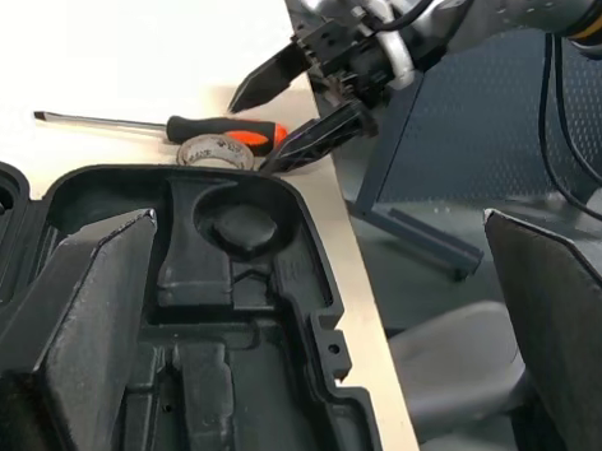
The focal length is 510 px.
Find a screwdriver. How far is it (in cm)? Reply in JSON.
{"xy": [259, 135], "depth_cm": 35.7}
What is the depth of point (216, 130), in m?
0.35
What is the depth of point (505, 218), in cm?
9.5
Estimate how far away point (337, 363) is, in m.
0.21
